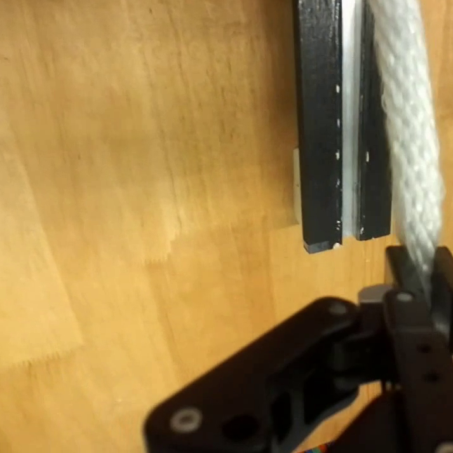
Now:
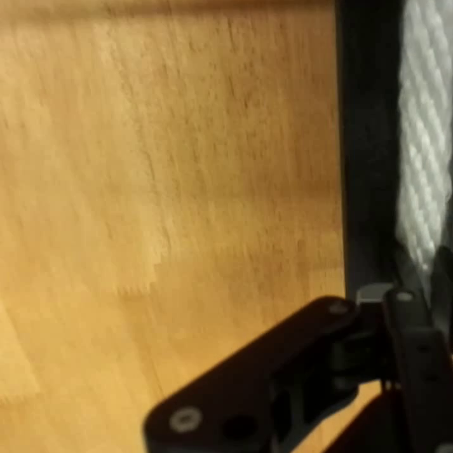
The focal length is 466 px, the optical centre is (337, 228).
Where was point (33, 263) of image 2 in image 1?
[87, 249]
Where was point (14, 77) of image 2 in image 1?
[87, 128]
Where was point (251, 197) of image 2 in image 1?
[234, 191]
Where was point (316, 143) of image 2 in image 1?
[272, 155]
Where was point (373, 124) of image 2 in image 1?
[318, 147]
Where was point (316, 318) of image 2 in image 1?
on the gripper
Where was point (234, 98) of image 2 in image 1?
[224, 132]
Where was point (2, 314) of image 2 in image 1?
[61, 289]
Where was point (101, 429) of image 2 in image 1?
[126, 368]
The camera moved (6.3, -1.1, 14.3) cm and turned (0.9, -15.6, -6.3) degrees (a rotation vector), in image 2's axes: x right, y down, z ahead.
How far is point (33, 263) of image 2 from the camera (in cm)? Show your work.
Match in image 1: (87, 249)
Lens distortion: small
Corrected for the turn = (87, 249) rotated by (-0.9, 15.6, 6.3) degrees = (231, 236)
Parallax in x = 231 − 33 = 198 px
Pixels from centre = 231 − 337 = -106 px
Depth = (focal length × move right − pixels from centre × move ahead) / parallax = (466 × 6.3 − (-106) × 14.3) / 198 = (2935.8 − (-1515.8)) / 198 = 4451.6 / 198 = 22.5 cm
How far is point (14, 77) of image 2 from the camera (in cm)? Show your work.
Match in image 1: (87, 128)
Lens distortion: small
Corrected for the turn = (87, 128) rotated by (-0.9, 15.6, 6.3) degrees = (243, 127)
Parallax in x = 243 − 14 = 229 px
Pixels from centre = 243 − 337 = -94 px
Depth = (focal length × move right − pixels from centre × move ahead) / parallax = (466 × 6.3 − (-94) × 14.3) / 229 = (2935.8 − (-1344.2)) / 229 = 4280 / 229 = 18.7 cm
